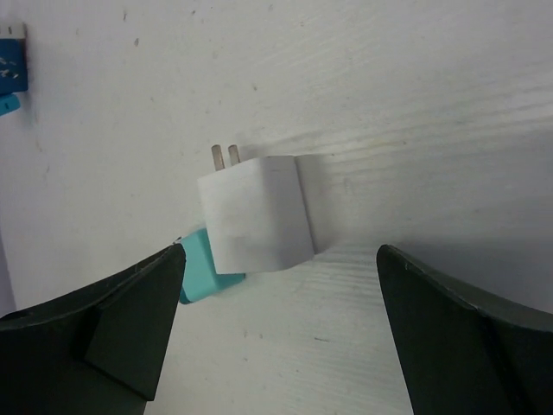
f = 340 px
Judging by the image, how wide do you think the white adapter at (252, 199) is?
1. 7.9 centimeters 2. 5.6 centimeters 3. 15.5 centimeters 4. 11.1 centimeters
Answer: 2. 5.6 centimeters
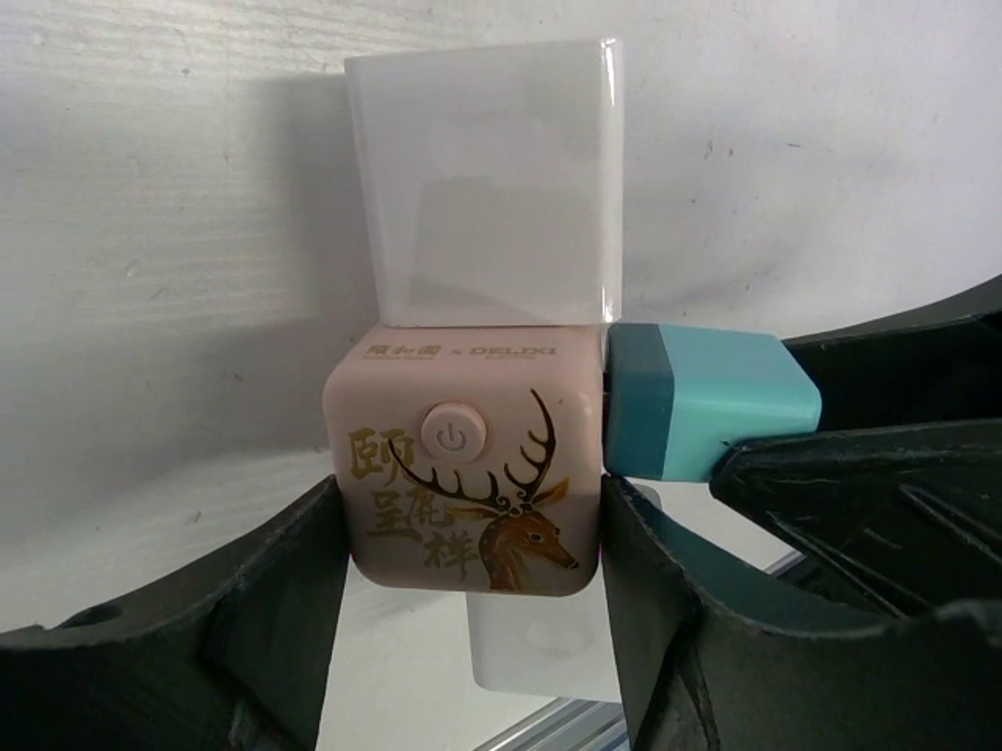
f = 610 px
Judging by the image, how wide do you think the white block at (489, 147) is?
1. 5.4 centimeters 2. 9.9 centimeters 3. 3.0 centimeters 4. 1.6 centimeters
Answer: 1. 5.4 centimeters
